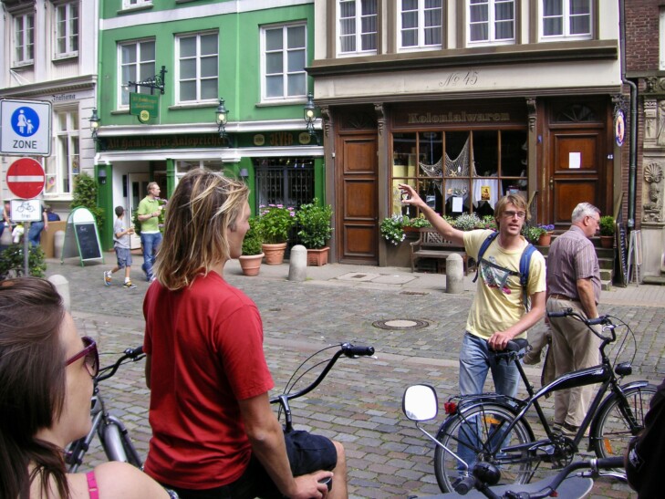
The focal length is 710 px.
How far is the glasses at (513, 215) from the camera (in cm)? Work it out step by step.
Edge pixels: (502, 213), (525, 216)
True span ≈ 14.5 cm
Span in the image = sqrt((525 - 502)^2 + (216 - 213)^2) = 23 px
Depth = focal length * true span / span in the image = 710 * 14.5 / 23 = 447.6 cm
